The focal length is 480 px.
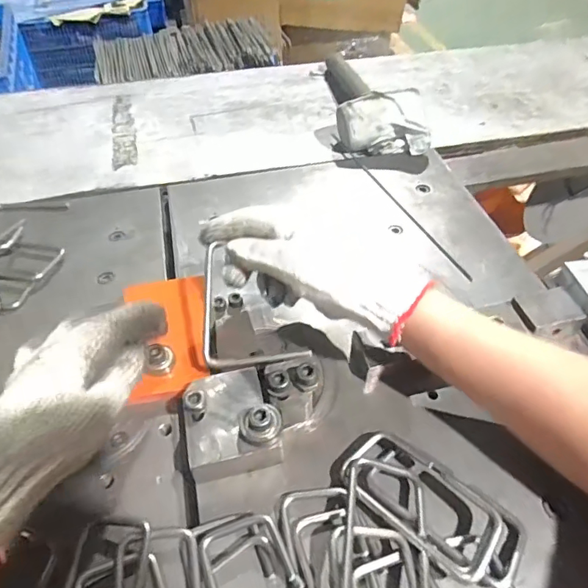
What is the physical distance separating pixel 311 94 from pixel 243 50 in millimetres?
927

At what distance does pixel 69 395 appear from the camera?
0.297 m

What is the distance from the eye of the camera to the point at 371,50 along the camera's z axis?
236.6cm

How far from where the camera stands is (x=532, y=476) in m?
0.336

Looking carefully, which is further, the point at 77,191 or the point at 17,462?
the point at 77,191

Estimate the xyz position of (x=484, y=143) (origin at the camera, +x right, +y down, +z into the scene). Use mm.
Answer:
(271, -215, 680)

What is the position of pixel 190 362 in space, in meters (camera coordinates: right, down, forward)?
(-0.087, 0.057, 0.400)

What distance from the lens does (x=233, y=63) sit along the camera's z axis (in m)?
1.503

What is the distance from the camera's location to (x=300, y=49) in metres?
2.321

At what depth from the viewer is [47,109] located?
720 millimetres

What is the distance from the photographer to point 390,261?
503 mm

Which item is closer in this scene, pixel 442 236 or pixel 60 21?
pixel 442 236

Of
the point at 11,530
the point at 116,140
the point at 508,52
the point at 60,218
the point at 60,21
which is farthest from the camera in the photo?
the point at 60,21

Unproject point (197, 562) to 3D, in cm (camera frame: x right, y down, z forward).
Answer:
(-6.0, 16.8, 29.9)

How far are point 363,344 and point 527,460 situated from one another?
0.145 meters

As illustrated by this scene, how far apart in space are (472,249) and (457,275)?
56 millimetres

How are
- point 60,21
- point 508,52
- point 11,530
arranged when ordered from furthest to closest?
point 60,21 > point 508,52 > point 11,530

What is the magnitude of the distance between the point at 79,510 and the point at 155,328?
13.4cm

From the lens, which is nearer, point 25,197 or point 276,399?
point 276,399

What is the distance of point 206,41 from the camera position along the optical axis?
160.9 centimetres

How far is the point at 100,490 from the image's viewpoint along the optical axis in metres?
0.340

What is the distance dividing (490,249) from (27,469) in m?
0.457

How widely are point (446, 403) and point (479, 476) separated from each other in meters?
0.060
